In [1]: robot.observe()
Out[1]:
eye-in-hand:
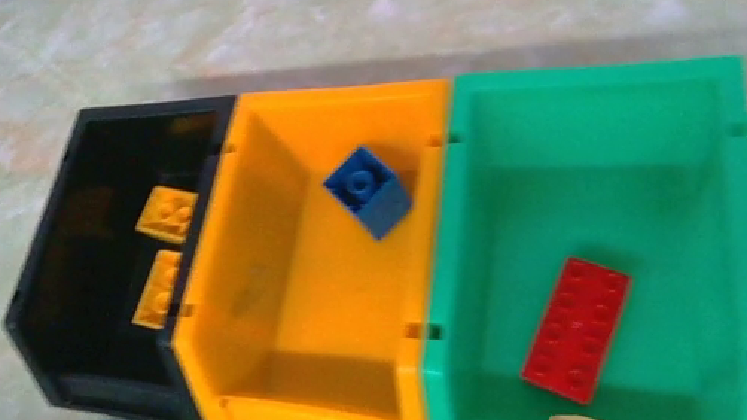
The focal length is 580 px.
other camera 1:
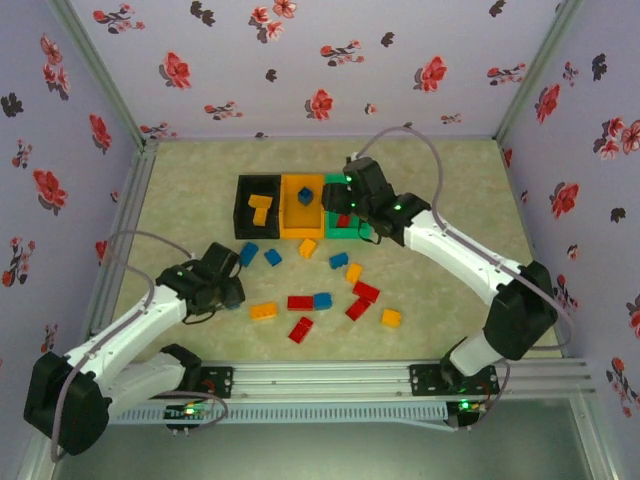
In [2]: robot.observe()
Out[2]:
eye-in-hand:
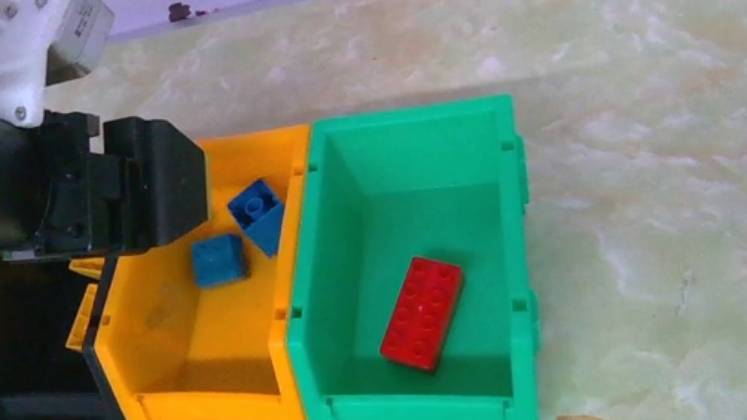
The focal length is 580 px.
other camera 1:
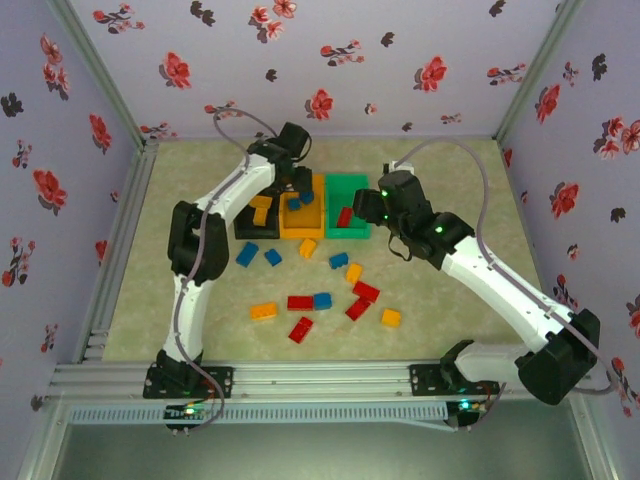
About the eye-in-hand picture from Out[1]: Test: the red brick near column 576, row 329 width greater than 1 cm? yes
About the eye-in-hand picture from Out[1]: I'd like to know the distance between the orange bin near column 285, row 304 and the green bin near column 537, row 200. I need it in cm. around 15.9 cm
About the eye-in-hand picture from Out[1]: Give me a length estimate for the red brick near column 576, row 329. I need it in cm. around 6.4 cm
